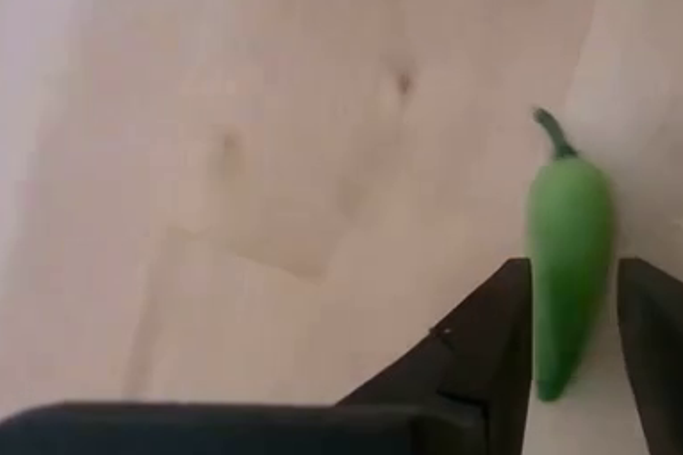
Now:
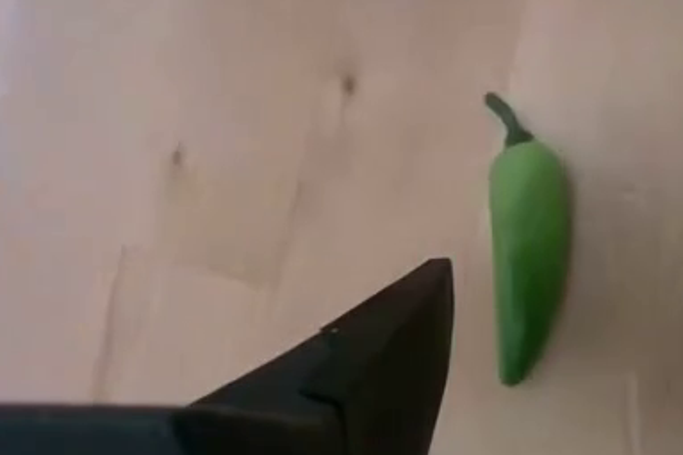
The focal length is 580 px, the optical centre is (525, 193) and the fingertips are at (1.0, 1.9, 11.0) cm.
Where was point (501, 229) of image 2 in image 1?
[539, 246]
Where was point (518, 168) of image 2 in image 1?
[559, 185]
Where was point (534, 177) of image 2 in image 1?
[575, 195]
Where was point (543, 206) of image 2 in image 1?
[582, 224]
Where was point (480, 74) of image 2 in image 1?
[539, 81]
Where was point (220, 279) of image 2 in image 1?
[264, 269]
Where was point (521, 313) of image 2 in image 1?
[561, 329]
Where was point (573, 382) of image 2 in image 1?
[608, 403]
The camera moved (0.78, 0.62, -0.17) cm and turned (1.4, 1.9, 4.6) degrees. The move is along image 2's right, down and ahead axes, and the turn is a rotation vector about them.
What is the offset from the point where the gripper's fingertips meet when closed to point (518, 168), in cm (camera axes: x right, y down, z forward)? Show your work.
In image 1: (559, 185)
Lens distortion: small
Corrected for the turn = (559, 185) rotated by (-1.4, -1.9, -4.6) degrees = (540, 197)
Disparity in y = 197 − 168 = 29 px
Pixels from centre = 197 − 193 = 4 px
Depth = (focal length × move down − pixels from centre × move ahead) ÷ disparity = (580 × 0.62 − 4 × (-0.17)) ÷ 29 = (359.6 − (-0.68)) ÷ 29 = 360.28 ÷ 29 = 12.4 cm
Right of the camera = (x − centre x) × depth ÷ focal length = (518 − 525) × 12.4 ÷ 580 = -0.1 cm
Down from the camera = (y − centre y) × depth ÷ focal length = (168 − 193) × 12.4 ÷ 580 = -0.5 cm
Offset = (right, down, depth) − fingertips = (-0.1, -0.5, 12.4) − (1.0, 1.9, 11.0) = (-1.1, -2.4, 1.4) cm
Would closing now pinch that exact spot? no
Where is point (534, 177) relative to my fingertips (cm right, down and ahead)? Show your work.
In image 1: (575, 195)
Lens distortion: small
Corrected for the turn = (575, 195) rotated by (-1.4, -1.9, -4.6) degrees = (556, 206)
Disparity in y = 206 − 177 = 29 px
Pixels from centre = 206 − 193 = 13 px
Depth = (focal length × move down − pixels from centre × move ahead) ÷ disparity = (580 × 0.62 − 13 × (-0.17)) ÷ 29 = (359.6 − (-2.21)) ÷ 29 = 361.81 ÷ 29 = 12.5 cm
Right of the camera = (x − centre x) × depth ÷ focal length = (534 − 525) × 12.5 ÷ 580 = 0.2 cm
Down from the camera = (y − centre y) × depth ÷ focal length = (177 − 193) × 12.5 ÷ 580 = -0.3 cm
Offset = (right, down, depth) − fingertips = (0.2, -0.3, 12.5) − (1.0, 1.9, 11.0) = (-0.8, -2.2, 1.5) cm
Would closing now pinch that exact spot? no
